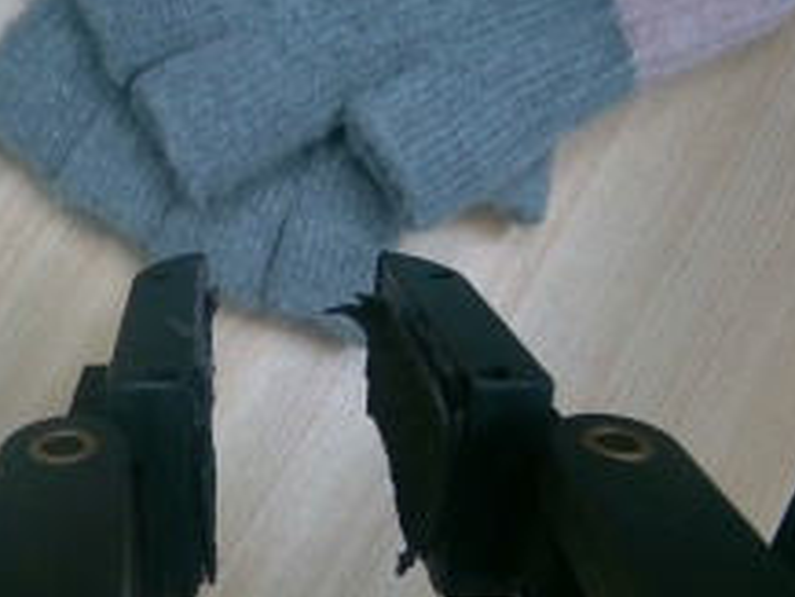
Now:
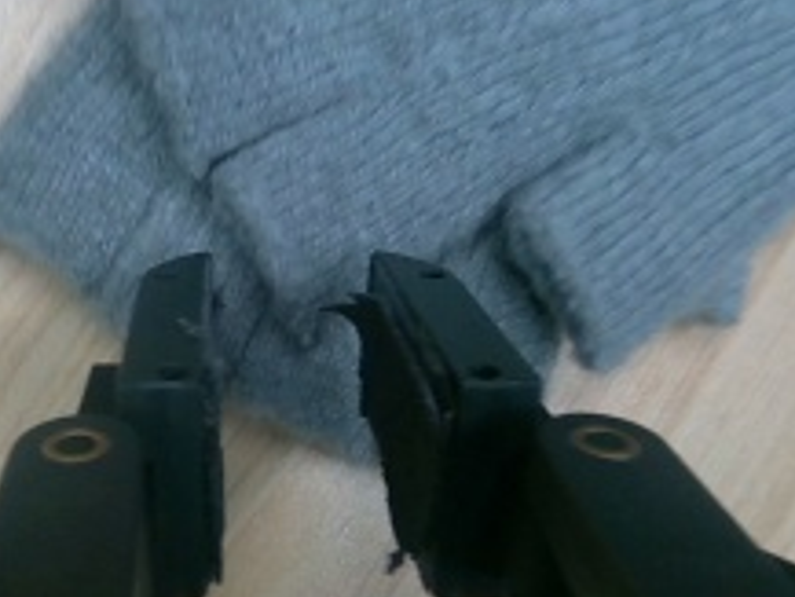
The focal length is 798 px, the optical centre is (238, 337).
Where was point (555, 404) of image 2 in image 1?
hidden
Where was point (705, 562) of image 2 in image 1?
on the gripper
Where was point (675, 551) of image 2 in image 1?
on the gripper
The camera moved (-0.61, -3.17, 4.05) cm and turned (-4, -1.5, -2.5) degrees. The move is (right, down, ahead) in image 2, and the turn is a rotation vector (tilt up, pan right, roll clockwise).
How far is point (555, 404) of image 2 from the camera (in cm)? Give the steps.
In image 1: hidden, so can't triangulate
Estimated depth ~ 12.4 cm
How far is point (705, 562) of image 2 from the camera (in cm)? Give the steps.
In image 1: it moves with the camera, so can't triangulate
Estimated depth ~ 5.9 cm
